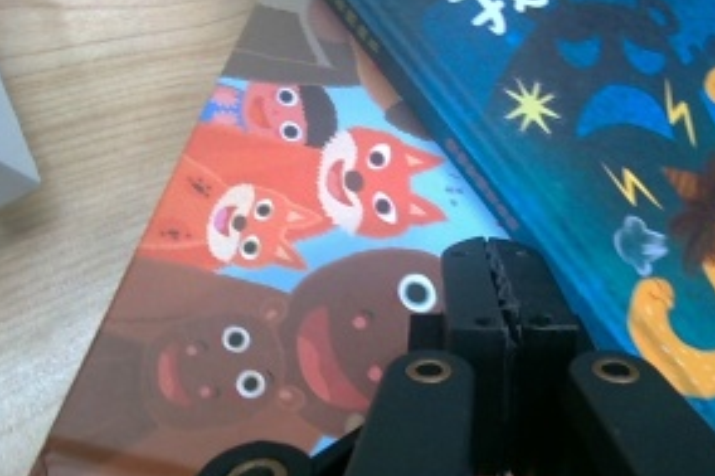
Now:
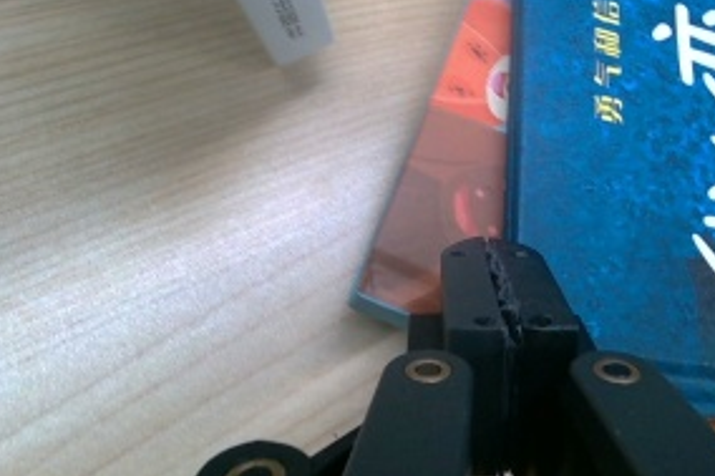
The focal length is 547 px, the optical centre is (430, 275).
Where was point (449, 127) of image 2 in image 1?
[157, 278]
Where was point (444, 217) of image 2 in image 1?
[144, 386]
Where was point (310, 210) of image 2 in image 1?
[23, 373]
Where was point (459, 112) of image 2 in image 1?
[172, 258]
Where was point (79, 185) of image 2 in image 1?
out of view
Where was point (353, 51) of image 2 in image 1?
[87, 183]
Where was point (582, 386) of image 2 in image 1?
on the gripper
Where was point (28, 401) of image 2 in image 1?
out of view
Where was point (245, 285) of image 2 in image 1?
out of view
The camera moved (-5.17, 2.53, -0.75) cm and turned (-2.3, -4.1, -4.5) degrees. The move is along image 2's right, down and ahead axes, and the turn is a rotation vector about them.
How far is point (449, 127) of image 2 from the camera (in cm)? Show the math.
In image 1: (157, 278)
Lens distortion: small
Corrected for the turn = (157, 278) rotated by (2.3, 4.1, 4.5) degrees = (205, 237)
Parallax in x = 205 − 449 = -244 px
Pixels from centre = 205 − 430 = -225 px
Depth = (focal length × move right − pixels from centre × move ahead) / parallax = (547 × (-5.17) − (-225) × (-0.75)) / (-244) = (-2827.99 − 168.75) / (-244) = -2996.74 / (-244) = 12.3 cm
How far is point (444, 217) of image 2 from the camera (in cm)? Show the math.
In image 1: (144, 386)
Lens distortion: small
Corrected for the turn = (144, 386) rotated by (2.3, 4.1, 4.5) degrees = (187, 340)
Parallax in x = 187 − 444 = -257 px
Pixels from centre = 187 − 430 = -243 px
Depth = (focal length × move right − pixels from centre × move ahead) / parallax = (547 × (-5.17) − (-243) × (-0.75)) / (-257) = (-2827.99 − 182.25) / (-257) = -3010.24 / (-257) = 11.7 cm
